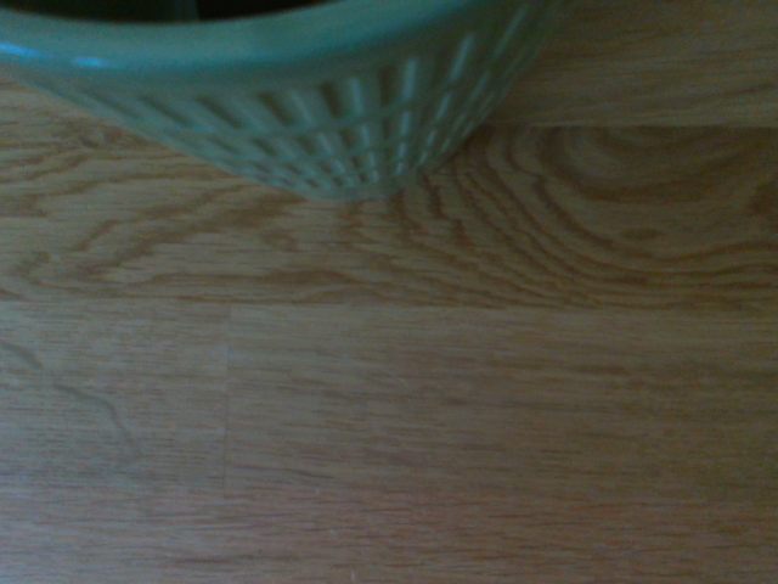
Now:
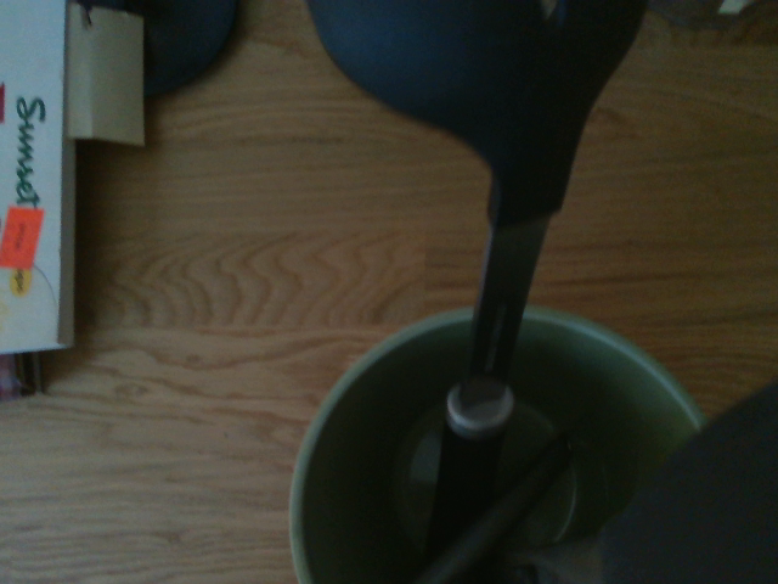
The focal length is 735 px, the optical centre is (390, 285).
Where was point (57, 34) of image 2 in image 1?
out of view
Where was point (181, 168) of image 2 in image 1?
out of view
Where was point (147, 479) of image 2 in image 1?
out of view
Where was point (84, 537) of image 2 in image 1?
out of view
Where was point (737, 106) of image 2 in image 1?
out of view
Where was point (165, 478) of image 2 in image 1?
out of view
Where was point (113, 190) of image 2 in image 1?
out of view
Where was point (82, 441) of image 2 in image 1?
out of view
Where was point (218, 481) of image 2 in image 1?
out of view
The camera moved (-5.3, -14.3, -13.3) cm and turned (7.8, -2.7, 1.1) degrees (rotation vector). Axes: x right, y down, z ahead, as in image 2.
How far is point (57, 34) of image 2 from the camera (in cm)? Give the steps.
Same point in image 1: out of view, so can't triangulate
Depth by eye ≈ 37.9 cm
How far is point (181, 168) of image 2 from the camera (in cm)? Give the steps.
Same point in image 1: out of view, so can't triangulate
Depth by eye ≈ 39.5 cm
